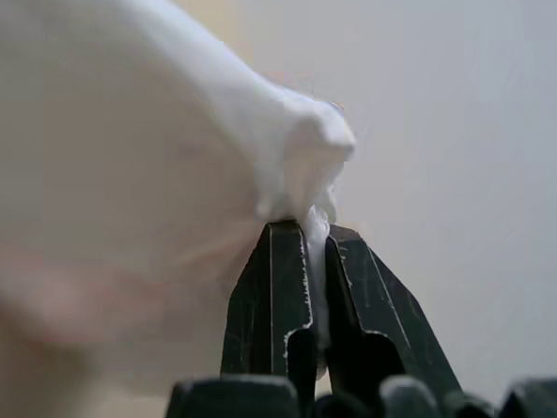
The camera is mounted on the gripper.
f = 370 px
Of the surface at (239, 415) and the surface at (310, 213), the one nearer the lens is the surface at (239, 415).
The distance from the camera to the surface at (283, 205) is 8.0 cm.
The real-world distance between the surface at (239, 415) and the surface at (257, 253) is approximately 3.4 cm.
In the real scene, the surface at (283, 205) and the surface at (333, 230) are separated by 1.2 cm, point to point.
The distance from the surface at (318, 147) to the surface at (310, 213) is 1.4 cm.
